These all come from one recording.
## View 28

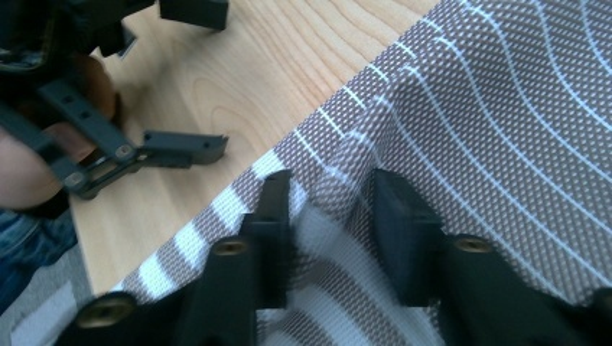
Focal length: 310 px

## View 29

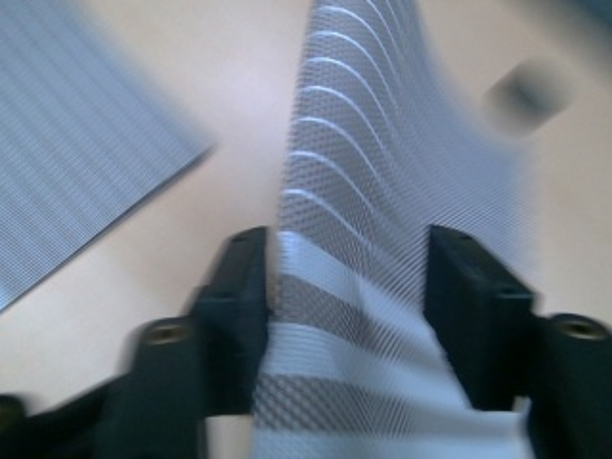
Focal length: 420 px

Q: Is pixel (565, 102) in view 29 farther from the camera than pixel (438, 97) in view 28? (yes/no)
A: Yes.
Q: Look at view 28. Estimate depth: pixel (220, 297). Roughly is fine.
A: 54 millimeters.
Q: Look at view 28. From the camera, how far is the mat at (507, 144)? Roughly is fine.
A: 98 millimeters.
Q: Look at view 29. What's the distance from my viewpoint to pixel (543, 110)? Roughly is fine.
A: 361 millimeters.
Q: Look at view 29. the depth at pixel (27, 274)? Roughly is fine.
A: 253 millimeters.
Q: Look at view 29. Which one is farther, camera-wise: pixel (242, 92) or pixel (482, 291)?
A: Pixel (242, 92).
